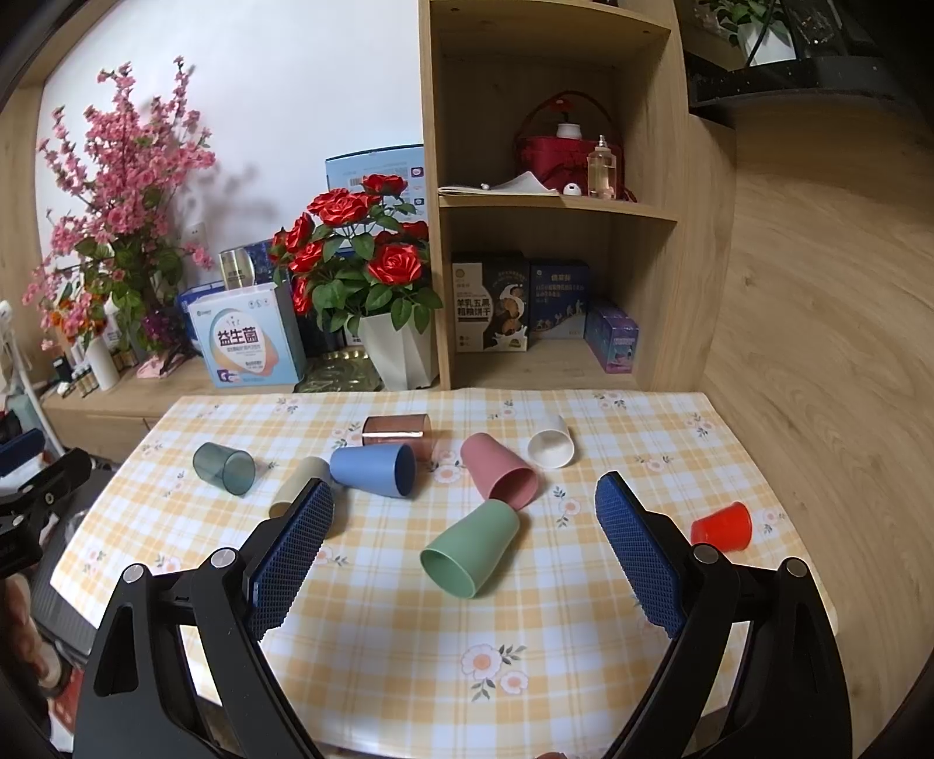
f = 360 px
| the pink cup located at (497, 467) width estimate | 66 millimetres |
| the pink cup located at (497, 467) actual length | 118 millimetres |
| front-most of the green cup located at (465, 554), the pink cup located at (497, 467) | The green cup |
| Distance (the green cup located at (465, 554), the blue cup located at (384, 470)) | 160 millimetres |
